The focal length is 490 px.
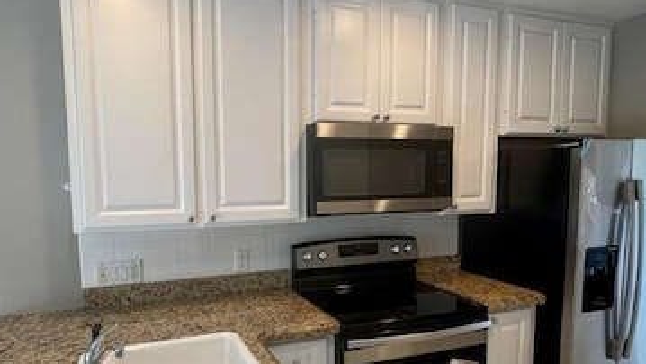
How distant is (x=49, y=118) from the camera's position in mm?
2043

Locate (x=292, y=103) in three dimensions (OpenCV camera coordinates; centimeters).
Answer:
(-14, -33, 217)

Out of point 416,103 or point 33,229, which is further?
point 416,103

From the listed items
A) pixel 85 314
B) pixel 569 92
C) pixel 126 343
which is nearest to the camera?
pixel 126 343

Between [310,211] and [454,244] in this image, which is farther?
[454,244]

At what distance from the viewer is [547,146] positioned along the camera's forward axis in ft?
8.31

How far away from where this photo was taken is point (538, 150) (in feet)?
8.44

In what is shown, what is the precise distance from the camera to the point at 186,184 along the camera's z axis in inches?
78.3

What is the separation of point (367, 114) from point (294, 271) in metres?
0.86

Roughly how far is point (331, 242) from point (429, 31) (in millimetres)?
1134

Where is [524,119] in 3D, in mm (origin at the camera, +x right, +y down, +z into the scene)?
(1068, -319, 2751)

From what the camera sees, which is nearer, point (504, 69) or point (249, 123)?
point (249, 123)

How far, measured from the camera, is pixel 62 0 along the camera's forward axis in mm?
1788

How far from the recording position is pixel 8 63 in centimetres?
198

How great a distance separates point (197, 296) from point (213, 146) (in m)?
0.75

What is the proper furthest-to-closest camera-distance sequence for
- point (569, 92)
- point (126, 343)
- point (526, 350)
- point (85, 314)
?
point (569, 92) > point (526, 350) > point (85, 314) > point (126, 343)

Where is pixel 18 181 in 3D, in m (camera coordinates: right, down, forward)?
(-1.30, 0.00, 2.00)

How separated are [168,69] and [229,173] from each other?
481 mm

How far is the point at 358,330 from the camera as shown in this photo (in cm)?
197

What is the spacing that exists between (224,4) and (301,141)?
0.64 metres

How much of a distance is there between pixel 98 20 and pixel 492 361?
7.44 feet

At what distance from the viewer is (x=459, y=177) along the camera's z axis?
2592 mm

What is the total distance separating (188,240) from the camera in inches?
89.5
